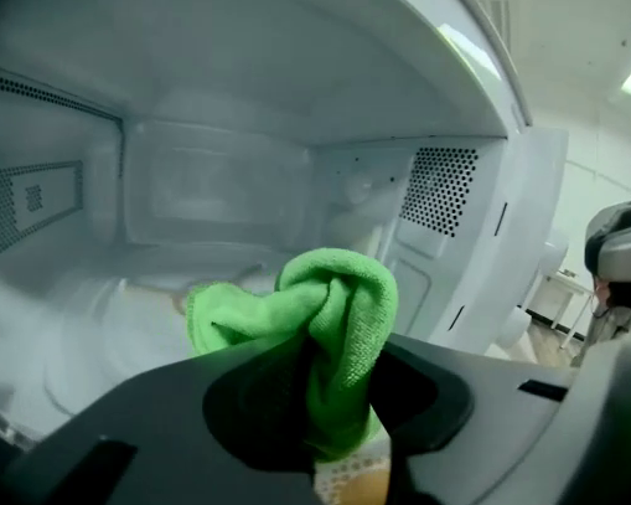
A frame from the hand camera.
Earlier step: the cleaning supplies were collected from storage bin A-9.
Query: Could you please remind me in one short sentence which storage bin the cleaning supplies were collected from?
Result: The cleaning supplies were collected from storage bin A-9.
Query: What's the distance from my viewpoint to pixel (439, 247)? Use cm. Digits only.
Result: 10.6
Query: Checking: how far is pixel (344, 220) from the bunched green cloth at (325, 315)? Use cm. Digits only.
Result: 13.8
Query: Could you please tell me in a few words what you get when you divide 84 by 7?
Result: It is 12.
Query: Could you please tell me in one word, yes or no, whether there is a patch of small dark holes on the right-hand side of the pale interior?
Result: Yes
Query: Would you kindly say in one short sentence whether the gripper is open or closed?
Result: The gripper is closed around what it is holding.
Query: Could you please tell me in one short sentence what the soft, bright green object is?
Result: It is a green cloth.
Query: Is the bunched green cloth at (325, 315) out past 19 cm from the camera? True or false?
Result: false
